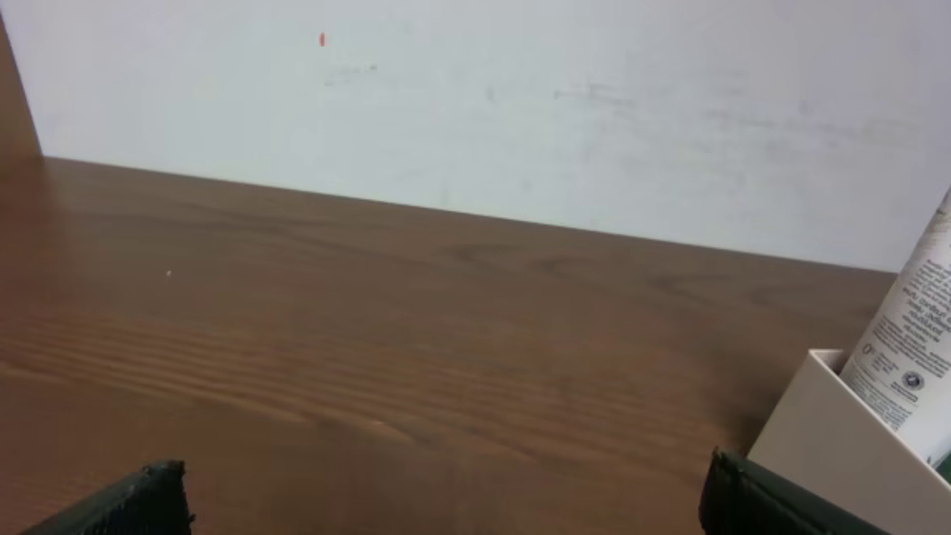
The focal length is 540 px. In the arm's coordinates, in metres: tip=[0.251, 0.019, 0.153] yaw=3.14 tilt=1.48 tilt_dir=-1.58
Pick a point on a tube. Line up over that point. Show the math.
Tube: pixel (926, 333)
Spot straight below the gripper: below the image
Error right in the image ≈ 0.216 m
Error up in the image ≈ 0.123 m
Image right, in the arm's axes = (cos(yaw), sin(yaw)) = (cos(3.14), sin(3.14)) = (-1.000, 0.002)
Image up, in the arm's axes = (-sin(yaw), cos(yaw)) = (-0.002, -1.000)
Move = error right * image right + error up * image up = 0.216 * (-1.000, 0.002) + 0.123 * (-0.002, -1.000) = (-0.216, -0.123) m
Goal = tip + move = (0.251, 0.019) + (-0.216, -0.123) = (0.035, -0.104) m
Length of the move = sqrt((-0.216)^2 + (-0.123)^2) = 0.249 m
Lined up before moving (within 0.02 m)? 0.249 >= 0.02, so no
